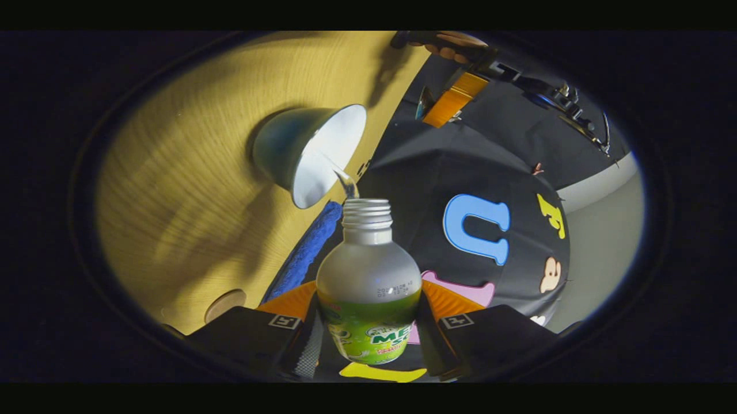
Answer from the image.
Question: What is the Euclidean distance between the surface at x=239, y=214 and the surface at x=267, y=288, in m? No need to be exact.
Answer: about 0.23 m

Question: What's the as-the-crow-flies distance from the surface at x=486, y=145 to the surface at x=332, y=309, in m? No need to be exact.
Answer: about 0.74 m

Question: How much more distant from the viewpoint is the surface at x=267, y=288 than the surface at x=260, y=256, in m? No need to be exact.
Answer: about 0.08 m

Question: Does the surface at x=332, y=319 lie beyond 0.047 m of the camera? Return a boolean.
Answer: true

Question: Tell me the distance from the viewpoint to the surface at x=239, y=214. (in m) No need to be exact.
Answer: about 0.12 m

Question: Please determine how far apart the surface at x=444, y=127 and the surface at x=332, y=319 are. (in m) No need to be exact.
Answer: about 0.71 m

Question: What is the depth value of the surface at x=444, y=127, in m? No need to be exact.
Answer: about 0.58 m

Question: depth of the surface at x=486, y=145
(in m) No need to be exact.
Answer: about 0.55 m

